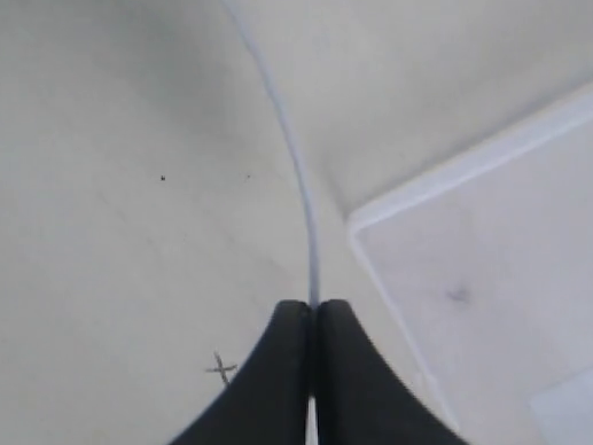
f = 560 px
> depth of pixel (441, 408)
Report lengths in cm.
16.8
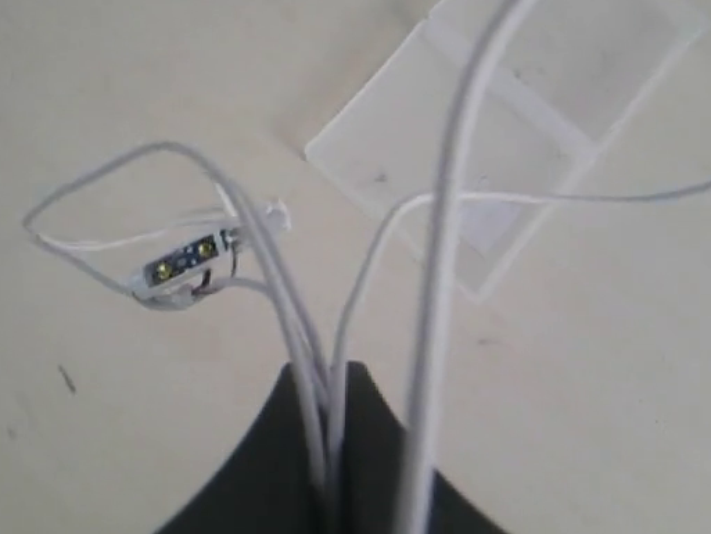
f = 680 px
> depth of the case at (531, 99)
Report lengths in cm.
35.5
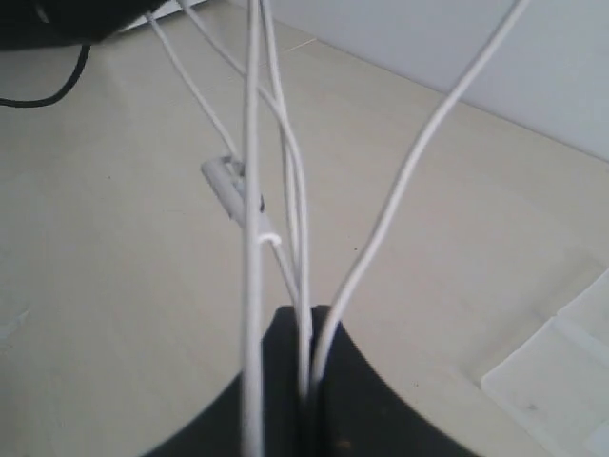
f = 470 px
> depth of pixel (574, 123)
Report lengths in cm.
56.8
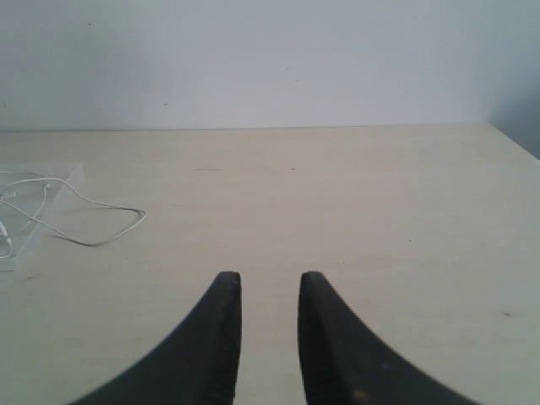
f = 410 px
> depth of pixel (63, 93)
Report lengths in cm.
64.7
